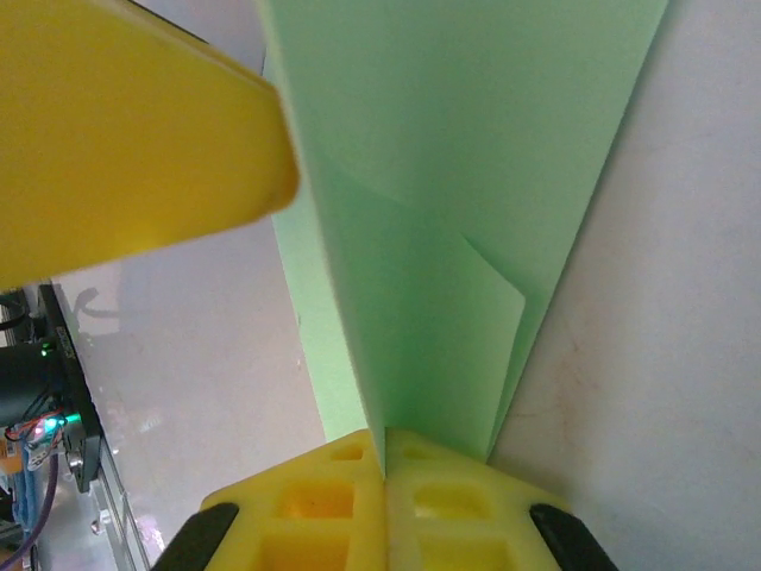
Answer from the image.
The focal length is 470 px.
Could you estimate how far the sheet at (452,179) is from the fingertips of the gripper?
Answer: 55mm
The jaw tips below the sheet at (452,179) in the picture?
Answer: yes
